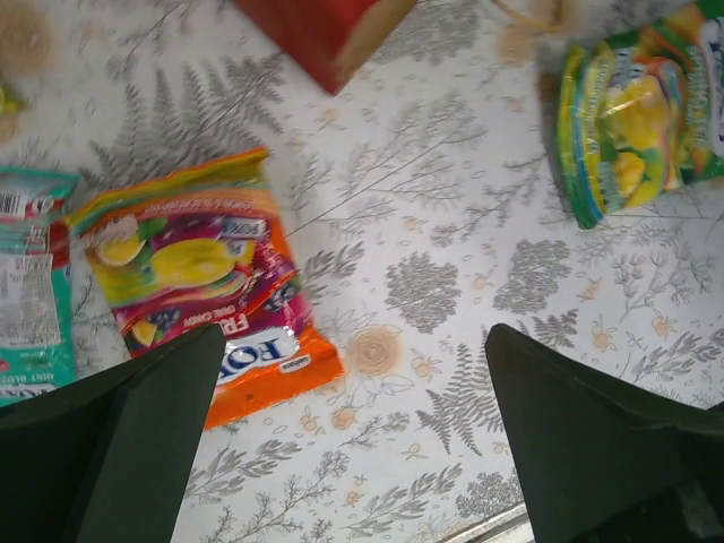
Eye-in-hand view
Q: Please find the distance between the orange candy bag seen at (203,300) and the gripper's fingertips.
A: I estimate 0.172 metres.
